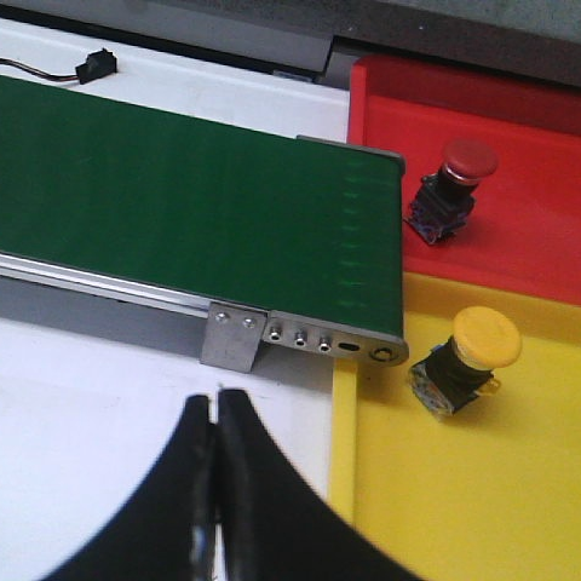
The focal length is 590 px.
- need distance the red-capped button at pixel column 470, row 157 to the yellow tray at pixel column 488, row 493
[cm]
- 21.8 cm.
- will need to grip the red-capped button, how wide is it
[cm]
- 3.7 cm.
